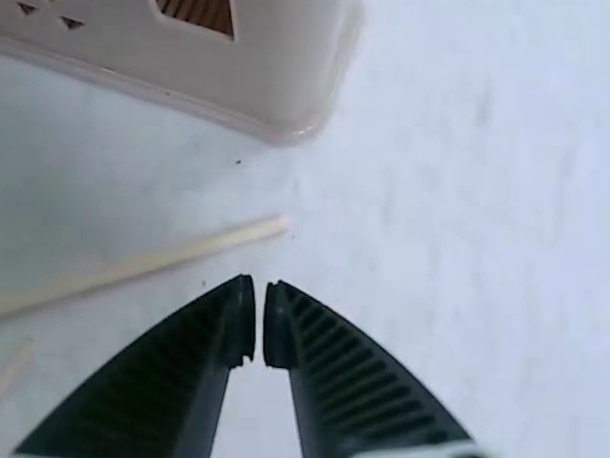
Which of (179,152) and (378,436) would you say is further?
(179,152)

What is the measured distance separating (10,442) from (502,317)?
0.167 m

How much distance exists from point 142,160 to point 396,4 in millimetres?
118

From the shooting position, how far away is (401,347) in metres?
0.191

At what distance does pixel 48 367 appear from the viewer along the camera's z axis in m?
0.185

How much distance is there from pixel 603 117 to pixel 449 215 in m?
0.072

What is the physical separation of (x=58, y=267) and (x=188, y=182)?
0.177 ft

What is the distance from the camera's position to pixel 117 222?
0.653 ft

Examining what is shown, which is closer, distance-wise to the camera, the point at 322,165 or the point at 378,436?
the point at 378,436

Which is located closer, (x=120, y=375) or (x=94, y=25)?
(x=120, y=375)

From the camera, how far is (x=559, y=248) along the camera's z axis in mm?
202

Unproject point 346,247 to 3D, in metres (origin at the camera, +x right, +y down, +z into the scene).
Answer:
(0.015, 0.007, 0.199)

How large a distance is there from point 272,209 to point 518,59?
0.113 m

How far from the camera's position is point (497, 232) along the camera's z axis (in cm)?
20.3

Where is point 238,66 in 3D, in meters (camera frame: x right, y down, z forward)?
(-0.020, -0.050, 0.171)

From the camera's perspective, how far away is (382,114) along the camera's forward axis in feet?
0.700

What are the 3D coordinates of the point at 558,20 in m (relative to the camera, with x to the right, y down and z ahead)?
(0.101, -0.083, 0.227)

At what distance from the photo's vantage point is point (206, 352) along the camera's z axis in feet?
0.357

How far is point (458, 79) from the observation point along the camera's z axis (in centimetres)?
21.8

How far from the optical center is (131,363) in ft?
0.339

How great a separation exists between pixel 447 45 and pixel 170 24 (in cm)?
11.4
